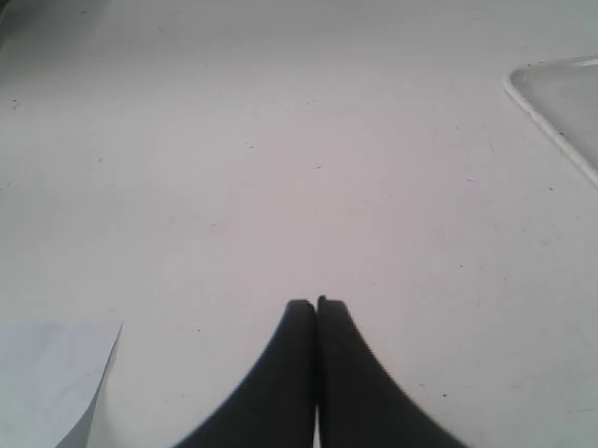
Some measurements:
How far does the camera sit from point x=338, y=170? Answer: 36 cm
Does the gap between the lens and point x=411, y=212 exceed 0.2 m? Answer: Yep
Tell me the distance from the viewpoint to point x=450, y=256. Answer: 30 cm
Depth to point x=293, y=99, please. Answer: 43 cm
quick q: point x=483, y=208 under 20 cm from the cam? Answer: Nope
